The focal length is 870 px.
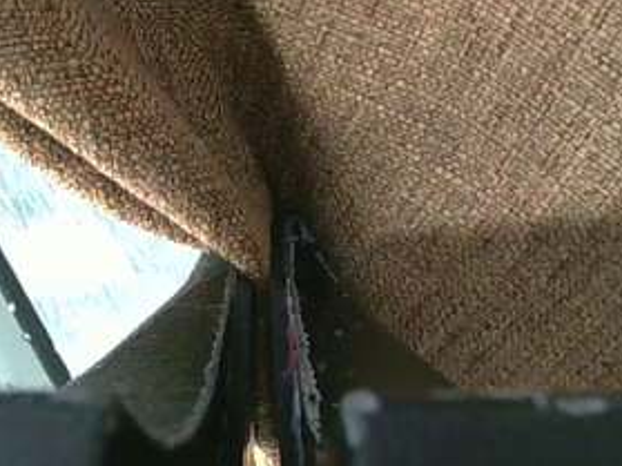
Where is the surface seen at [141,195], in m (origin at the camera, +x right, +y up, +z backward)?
(-0.022, 0.005, -0.110)

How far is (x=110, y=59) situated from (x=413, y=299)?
0.054 meters

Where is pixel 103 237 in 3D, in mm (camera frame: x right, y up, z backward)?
(-52, -1, -218)

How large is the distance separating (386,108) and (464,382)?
0.137 feet

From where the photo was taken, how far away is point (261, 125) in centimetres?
12.5

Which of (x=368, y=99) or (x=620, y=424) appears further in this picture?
(x=368, y=99)

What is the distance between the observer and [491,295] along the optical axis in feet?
0.386

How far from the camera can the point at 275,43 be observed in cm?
11.7

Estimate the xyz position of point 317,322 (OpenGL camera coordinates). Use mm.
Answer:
(1, -10, -100)

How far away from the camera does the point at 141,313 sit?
0.226m

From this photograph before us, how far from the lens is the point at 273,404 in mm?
124

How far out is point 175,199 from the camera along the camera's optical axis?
11.1 cm

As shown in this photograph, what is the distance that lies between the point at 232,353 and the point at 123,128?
0.102 ft

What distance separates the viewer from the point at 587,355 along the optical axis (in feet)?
0.372

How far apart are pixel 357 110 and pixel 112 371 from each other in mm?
49

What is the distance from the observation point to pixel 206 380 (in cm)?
8.3

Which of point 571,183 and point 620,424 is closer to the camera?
point 620,424

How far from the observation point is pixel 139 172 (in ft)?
0.355

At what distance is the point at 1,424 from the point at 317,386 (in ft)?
0.162

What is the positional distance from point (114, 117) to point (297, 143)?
0.029m

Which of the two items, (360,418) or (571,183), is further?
(571,183)
